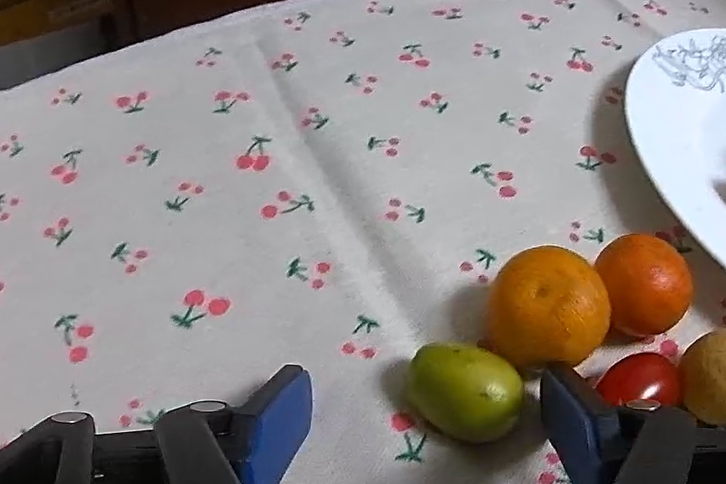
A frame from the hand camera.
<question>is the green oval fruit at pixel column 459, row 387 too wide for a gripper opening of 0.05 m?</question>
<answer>No</answer>
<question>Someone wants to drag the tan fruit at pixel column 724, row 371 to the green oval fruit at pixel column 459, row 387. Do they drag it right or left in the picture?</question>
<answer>Left</answer>
